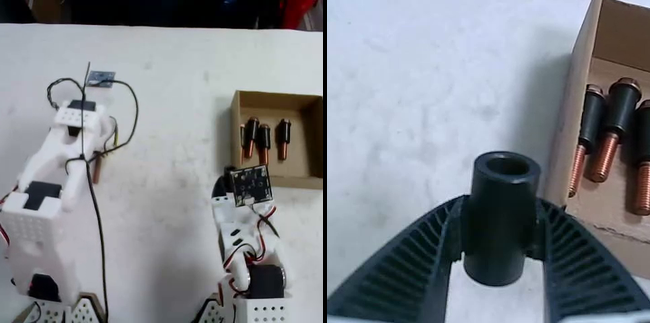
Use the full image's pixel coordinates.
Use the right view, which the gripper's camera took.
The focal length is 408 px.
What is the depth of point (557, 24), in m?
0.303
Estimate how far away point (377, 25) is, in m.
0.278
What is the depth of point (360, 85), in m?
0.249
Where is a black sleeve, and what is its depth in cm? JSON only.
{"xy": [503, 209], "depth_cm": 11.8}
